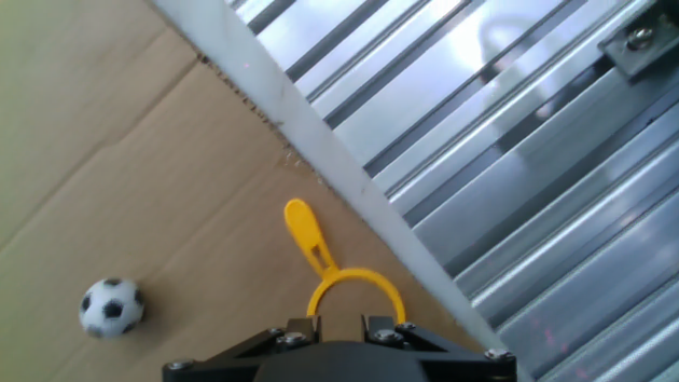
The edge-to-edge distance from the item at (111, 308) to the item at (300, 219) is 9.4 cm.
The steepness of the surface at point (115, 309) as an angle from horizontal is 29°.
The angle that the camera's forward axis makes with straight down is 7°.
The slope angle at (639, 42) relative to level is 21°.
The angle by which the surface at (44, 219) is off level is 0°.
